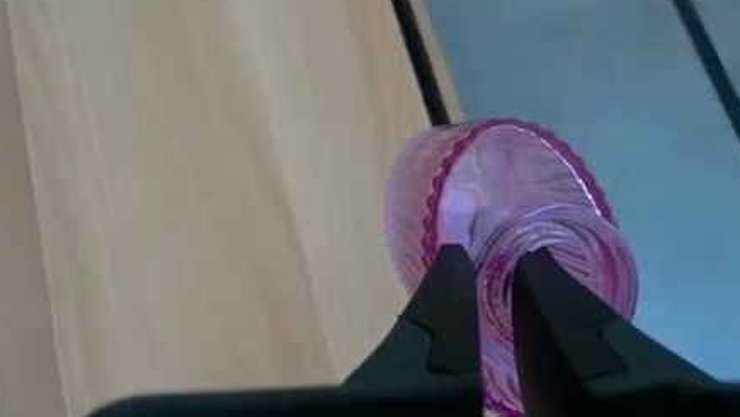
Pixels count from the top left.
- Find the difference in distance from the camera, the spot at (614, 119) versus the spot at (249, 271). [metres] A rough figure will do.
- 1.1 metres.
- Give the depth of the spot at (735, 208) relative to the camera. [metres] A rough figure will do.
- 1.3 metres.
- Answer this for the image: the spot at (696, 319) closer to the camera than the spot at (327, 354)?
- No.
